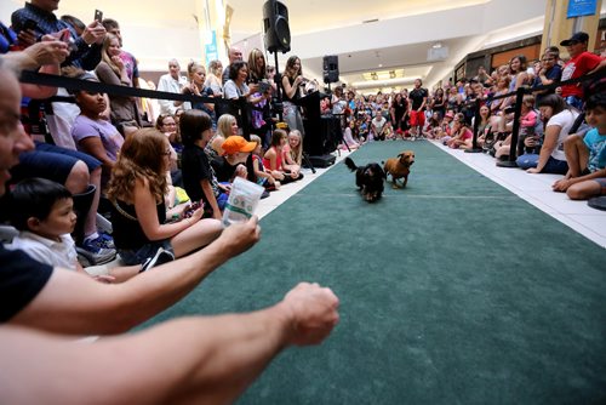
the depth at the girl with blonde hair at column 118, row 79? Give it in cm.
297 centimeters
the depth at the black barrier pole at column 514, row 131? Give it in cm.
414 centimeters
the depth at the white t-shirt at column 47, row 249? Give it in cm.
138 centimeters
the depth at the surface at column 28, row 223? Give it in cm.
139 centimeters
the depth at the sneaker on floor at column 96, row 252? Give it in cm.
206 centimeters
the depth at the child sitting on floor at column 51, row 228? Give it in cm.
143 centimeters
